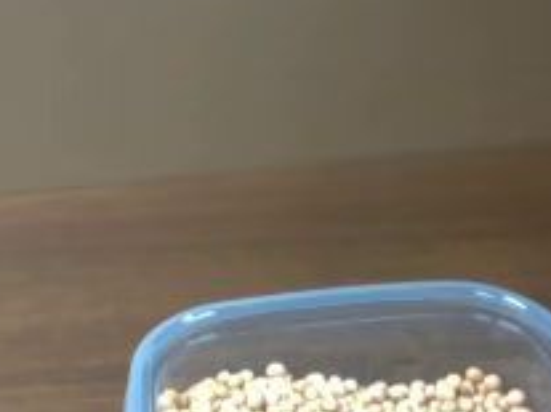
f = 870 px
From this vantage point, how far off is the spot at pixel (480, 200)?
About 59 cm.
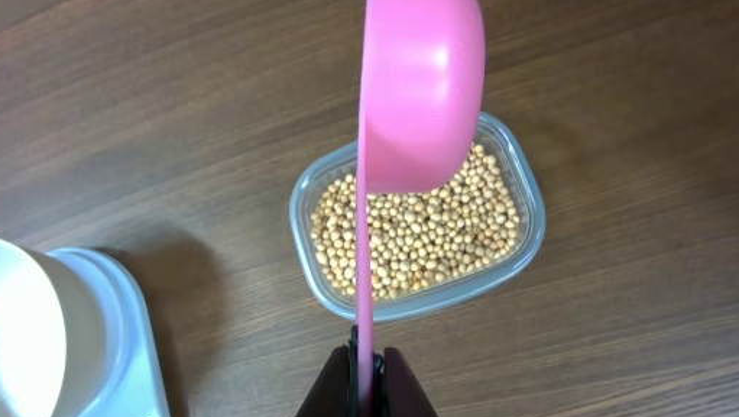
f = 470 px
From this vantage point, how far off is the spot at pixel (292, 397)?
About 37 cm.
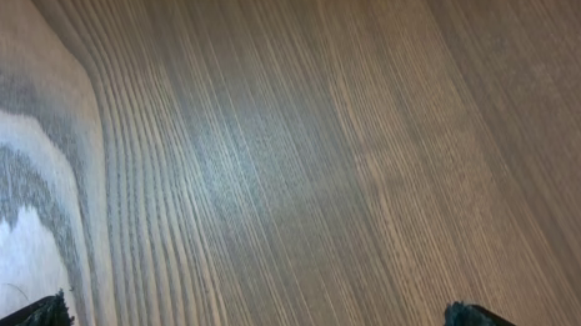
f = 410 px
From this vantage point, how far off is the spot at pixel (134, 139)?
About 29 cm.
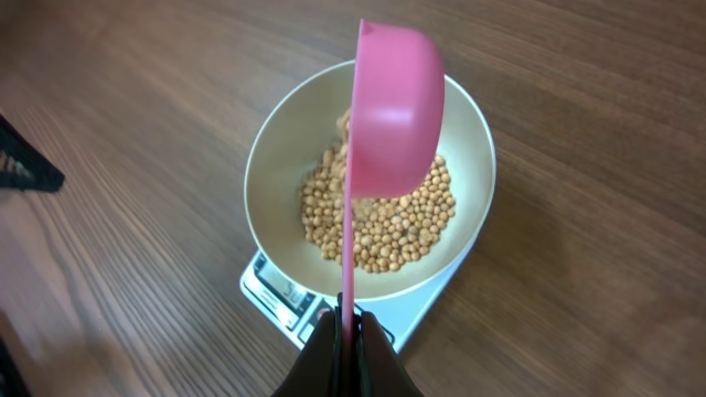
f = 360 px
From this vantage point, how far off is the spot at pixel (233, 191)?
About 38 cm.
